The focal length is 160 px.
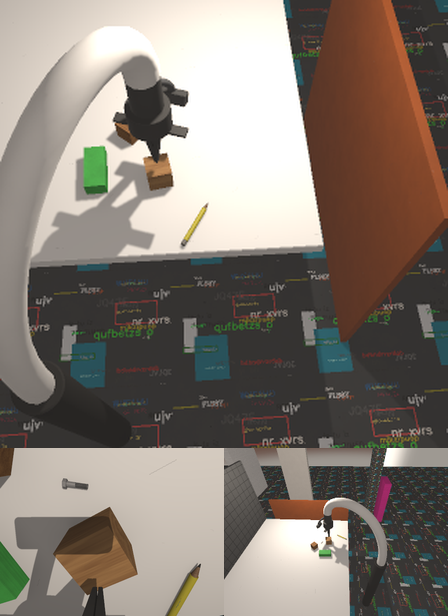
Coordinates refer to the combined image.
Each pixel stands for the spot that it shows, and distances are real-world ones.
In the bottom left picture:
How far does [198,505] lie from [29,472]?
164 mm

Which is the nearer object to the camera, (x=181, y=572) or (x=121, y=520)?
(x=121, y=520)

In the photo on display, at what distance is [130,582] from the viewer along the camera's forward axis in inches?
7.78

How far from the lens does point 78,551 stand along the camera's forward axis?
12.1 cm

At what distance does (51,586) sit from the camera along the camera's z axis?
0.663ft

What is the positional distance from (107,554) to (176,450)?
0.350 feet

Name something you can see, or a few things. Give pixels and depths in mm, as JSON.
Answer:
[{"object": "pen", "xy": [184, 592], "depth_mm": 192}, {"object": "block", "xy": [97, 552], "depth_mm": 121}, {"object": "bolt", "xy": [73, 484], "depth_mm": 142}]

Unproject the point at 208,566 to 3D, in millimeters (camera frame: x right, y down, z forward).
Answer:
(115, 41, 187)

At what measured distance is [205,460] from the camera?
0.454 ft

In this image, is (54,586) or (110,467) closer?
(110,467)

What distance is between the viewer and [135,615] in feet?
0.73

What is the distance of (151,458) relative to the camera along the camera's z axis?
0.14 meters

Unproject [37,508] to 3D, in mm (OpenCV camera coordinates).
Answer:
(-75, -24, 158)

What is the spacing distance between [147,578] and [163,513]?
8.5 cm

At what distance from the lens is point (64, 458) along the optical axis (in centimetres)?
13.9

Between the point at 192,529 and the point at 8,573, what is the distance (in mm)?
204

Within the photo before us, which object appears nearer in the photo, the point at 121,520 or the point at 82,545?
the point at 82,545

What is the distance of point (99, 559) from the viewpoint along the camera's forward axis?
0.407 feet
